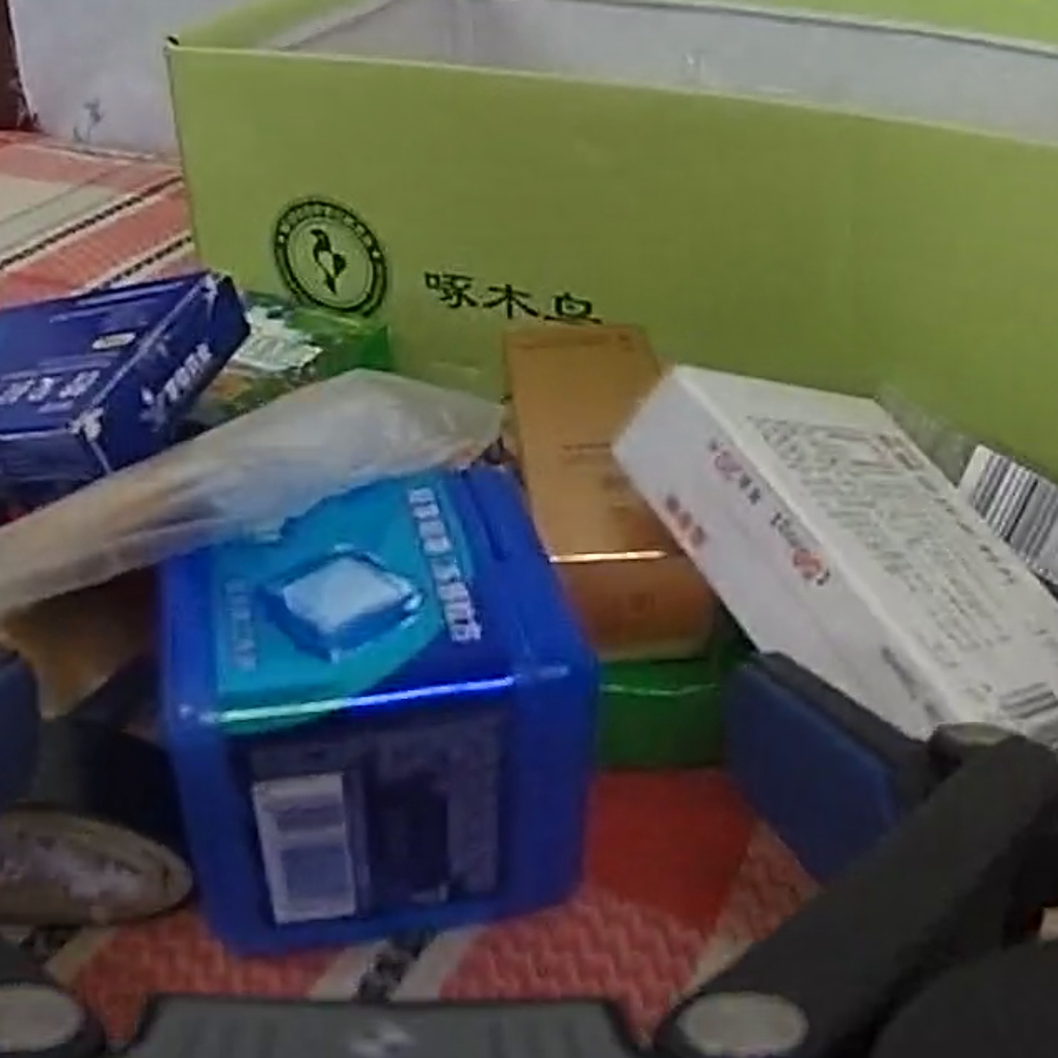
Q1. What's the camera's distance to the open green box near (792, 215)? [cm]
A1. 24.3 cm

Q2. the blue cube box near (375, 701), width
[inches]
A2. 2.2 in

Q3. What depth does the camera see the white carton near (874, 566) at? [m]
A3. 0.171 m

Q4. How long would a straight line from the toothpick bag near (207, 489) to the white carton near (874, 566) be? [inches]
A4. 3.9 in

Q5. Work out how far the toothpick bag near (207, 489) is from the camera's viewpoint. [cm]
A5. 17.8 cm

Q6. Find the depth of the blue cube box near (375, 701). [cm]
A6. 15.1 cm

